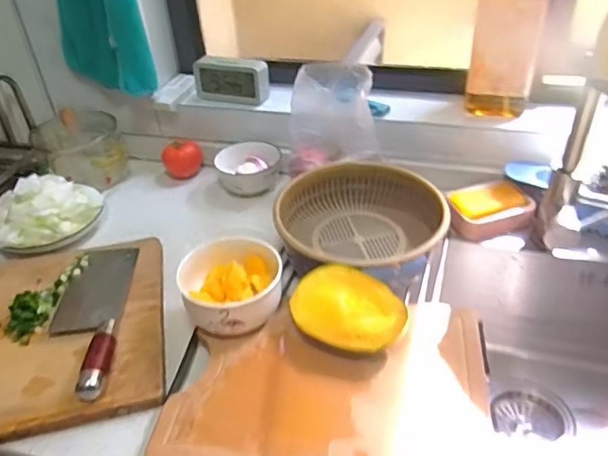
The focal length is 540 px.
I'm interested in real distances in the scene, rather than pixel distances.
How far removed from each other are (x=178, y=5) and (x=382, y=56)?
1.313m

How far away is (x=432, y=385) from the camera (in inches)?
22.75

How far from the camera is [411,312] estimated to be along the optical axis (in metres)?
0.672

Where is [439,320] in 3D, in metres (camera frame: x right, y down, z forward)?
(0.165, 0.112, 0.651)

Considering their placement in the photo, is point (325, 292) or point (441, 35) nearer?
point (325, 292)

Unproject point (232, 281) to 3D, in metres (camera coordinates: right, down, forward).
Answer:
(-0.088, 0.066, 0.664)

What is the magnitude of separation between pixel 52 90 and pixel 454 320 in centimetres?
87.5

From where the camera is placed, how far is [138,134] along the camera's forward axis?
104.1 centimetres

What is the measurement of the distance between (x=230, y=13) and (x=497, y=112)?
1474 mm

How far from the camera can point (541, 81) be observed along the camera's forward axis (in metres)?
0.895

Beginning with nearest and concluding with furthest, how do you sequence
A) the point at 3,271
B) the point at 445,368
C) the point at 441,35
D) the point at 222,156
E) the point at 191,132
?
the point at 445,368 < the point at 3,271 < the point at 222,156 < the point at 191,132 < the point at 441,35

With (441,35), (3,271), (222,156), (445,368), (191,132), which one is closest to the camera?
(445,368)

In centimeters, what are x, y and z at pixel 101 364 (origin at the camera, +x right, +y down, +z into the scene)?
(-23.1, 15.6, 61.3)

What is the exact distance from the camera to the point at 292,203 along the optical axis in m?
0.800

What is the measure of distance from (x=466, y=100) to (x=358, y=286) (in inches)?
17.65

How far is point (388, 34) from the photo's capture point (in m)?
2.141

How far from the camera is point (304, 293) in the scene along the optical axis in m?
0.639

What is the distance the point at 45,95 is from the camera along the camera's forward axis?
1034 millimetres

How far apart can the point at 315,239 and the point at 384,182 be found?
0.447 ft

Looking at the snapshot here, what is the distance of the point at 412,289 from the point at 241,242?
240mm

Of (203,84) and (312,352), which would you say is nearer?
(312,352)

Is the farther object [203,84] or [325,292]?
[203,84]

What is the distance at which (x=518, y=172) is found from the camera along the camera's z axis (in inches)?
33.20
